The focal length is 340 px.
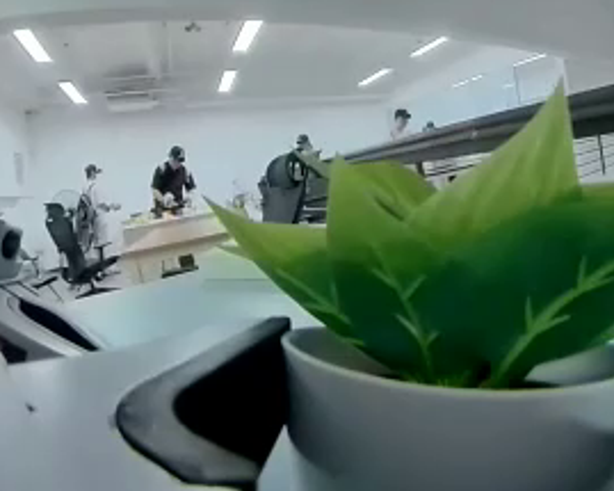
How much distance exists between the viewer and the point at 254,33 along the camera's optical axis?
13.039 ft

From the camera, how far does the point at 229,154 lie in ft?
24.229

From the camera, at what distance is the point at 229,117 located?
23.667 feet

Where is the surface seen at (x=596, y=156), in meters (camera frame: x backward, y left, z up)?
(-3.946, -4.435, 1.256)

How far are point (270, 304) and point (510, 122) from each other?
0.548 meters

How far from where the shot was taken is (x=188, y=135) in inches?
279.74

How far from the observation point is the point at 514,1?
2.826 metres

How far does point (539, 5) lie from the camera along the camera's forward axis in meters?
2.946

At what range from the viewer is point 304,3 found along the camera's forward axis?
2288 mm

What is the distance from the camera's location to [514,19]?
2.891 metres

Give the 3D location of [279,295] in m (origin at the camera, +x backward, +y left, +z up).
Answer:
(-0.675, 0.050, -0.090)

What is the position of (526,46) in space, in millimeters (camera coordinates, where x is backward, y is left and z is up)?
(-3109, -2502, 2411)

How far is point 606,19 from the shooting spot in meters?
3.463
